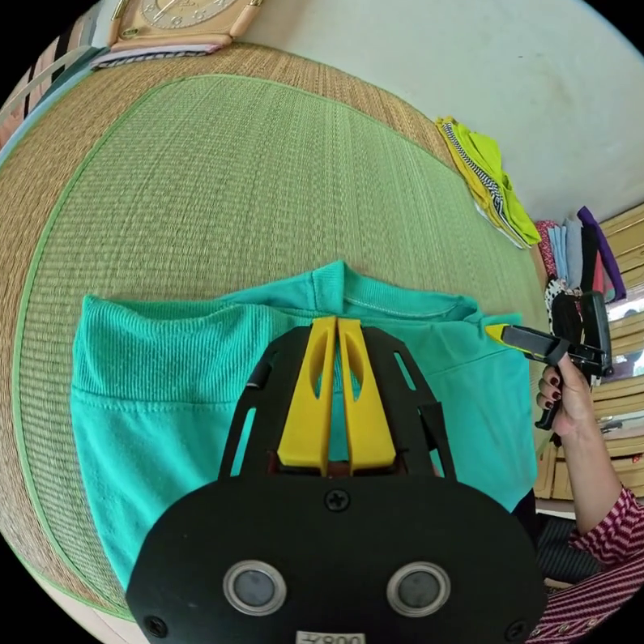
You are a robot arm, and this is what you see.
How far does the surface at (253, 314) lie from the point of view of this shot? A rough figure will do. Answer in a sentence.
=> The surface at (253, 314) sits about 145 mm away.
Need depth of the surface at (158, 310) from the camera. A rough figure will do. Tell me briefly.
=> Approximately 135 mm.
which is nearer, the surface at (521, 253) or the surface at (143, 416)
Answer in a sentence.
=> The nearer one is the surface at (143, 416).
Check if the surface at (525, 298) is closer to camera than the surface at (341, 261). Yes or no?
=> no
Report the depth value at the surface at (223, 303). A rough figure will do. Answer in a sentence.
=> It's roughly 150 mm from the lens.
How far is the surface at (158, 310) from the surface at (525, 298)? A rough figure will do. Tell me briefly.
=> Roughly 713 mm.
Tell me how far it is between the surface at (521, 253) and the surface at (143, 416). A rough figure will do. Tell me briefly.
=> Approximately 877 mm.
